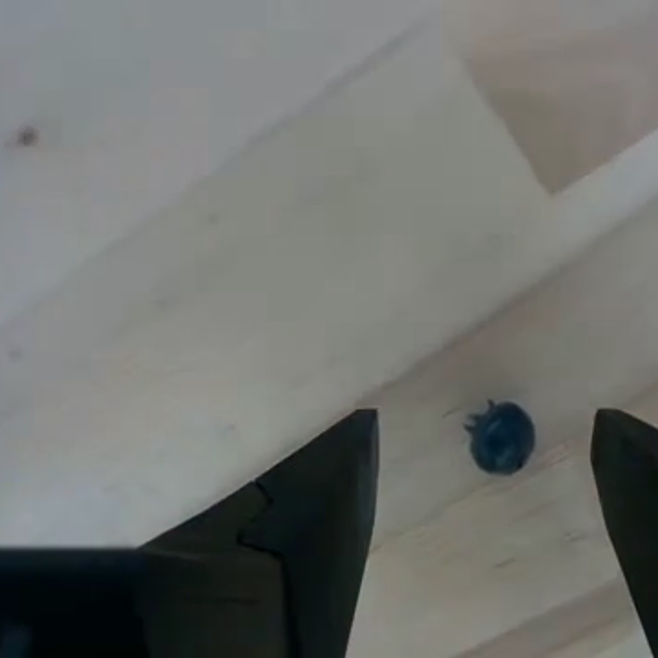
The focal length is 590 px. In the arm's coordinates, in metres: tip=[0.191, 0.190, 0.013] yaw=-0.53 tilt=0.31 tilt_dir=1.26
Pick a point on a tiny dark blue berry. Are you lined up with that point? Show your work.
Tiny dark blue berry: at (499, 428)
Spot straight below the gripper: (470, 414)
Offset right in the picture ≈ 0.006 m
Offset up in the picture ≈ -0.002 m
Picture right, in the arm's axes = (cos(yaw), sin(yaw)) = (cos(-0.53), sin(-0.53)) = (0.863, -0.506)
Picture up, in the arm's axes = (-sin(yaw), cos(yaw)) = (0.506, 0.863)
Move = offset right * picture right + offset up * picture up = 0.006 * (0.863, -0.506) + (-0.002) * (0.506, 0.863) = (0.004, -0.005) m
New position = tip + move = (0.191, 0.190) + (0.004, -0.005) = (0.195, 0.185) m
Length of the move = sqrt(0.004^2 + (-0.005)^2) = 0.006 m
Lined up (within 0.02 m)? 0.006 < 0.02, so yes
